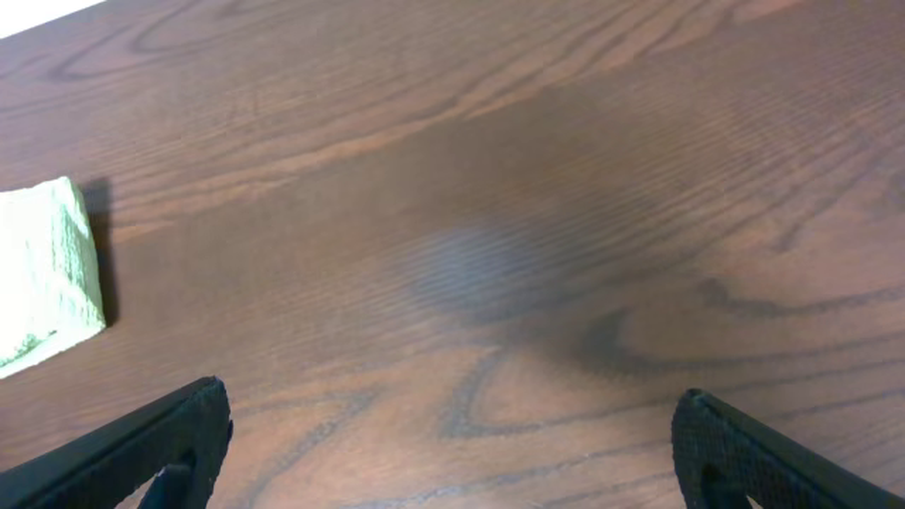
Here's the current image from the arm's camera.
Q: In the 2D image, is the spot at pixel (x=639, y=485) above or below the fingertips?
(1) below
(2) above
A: 1
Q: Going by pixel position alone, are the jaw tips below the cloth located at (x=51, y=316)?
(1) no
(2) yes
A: 2
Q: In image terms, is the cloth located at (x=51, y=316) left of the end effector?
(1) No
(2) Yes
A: 2
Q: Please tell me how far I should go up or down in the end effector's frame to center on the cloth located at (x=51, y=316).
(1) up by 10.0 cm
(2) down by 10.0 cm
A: 2
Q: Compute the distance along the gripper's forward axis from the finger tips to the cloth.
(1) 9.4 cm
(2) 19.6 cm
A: 2
